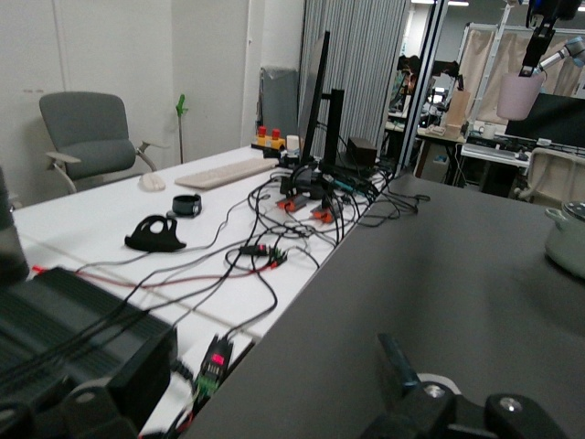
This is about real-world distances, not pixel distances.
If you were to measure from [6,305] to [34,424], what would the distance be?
468 mm

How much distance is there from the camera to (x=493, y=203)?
1301 millimetres

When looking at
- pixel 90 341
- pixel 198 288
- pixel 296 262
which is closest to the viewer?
pixel 90 341

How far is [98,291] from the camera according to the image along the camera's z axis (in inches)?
19.75

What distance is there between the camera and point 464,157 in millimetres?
2535

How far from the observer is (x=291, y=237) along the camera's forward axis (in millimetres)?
859

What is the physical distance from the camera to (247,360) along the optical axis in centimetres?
49.0

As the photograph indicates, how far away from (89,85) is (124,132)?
317mm

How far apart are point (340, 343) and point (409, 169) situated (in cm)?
111.9

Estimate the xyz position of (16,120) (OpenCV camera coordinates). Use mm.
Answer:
(-1365, -505, 1721)

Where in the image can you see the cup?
(517,97)

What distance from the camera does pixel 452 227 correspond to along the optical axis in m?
1.04

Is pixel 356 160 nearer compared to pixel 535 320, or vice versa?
pixel 535 320

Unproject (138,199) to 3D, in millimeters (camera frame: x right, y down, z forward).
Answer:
(-433, -65, 973)

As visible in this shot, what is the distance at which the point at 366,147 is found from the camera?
1.39 m

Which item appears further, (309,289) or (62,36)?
(62,36)

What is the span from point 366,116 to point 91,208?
6.998 ft

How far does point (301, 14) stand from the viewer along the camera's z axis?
252.9 centimetres
